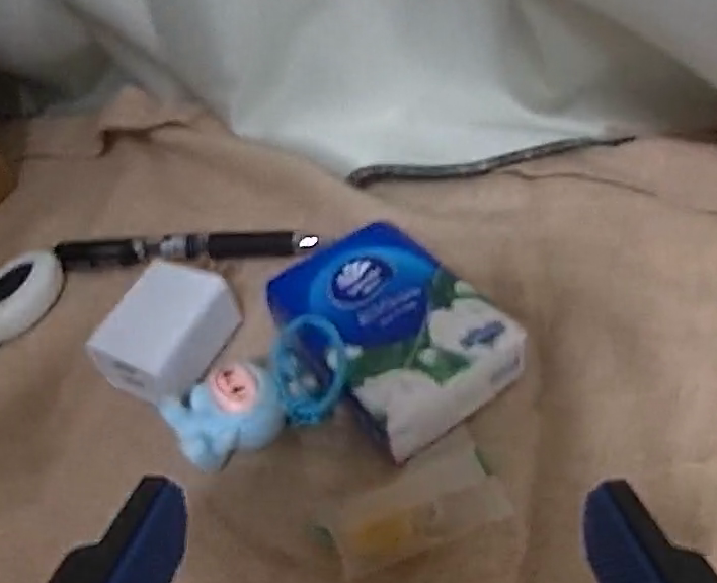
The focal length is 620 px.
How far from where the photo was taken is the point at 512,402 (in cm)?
18.1

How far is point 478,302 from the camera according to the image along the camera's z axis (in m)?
0.184

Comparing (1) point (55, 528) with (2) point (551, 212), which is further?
(2) point (551, 212)

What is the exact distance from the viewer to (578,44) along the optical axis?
0.231 meters

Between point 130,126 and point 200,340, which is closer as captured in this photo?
point 200,340

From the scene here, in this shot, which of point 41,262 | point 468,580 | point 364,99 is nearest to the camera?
point 468,580

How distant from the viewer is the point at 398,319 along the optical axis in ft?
0.589

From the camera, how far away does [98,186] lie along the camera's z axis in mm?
313

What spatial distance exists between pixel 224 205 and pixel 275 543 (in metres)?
0.161

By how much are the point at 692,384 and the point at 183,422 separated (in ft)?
0.511

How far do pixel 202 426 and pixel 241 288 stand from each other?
0.241 feet

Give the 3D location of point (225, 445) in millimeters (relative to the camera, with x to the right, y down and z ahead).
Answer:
(-39, 45, 175)

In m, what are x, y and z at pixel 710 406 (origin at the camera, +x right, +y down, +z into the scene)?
(0.106, 0.034, 0.164)

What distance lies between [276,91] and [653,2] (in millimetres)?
185

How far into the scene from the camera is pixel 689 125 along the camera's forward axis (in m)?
0.247

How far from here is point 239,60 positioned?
0.948 feet

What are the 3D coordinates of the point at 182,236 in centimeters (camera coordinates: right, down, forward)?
(-7.4, -2.3, 25.5)

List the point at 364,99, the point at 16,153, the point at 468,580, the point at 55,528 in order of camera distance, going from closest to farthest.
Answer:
1. the point at 468,580
2. the point at 55,528
3. the point at 364,99
4. the point at 16,153

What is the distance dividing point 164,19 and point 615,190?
0.223 meters

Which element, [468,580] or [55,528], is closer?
[468,580]

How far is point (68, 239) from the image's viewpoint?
0.937 feet

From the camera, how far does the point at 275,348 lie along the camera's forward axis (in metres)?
0.189

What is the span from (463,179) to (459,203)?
0.052 feet
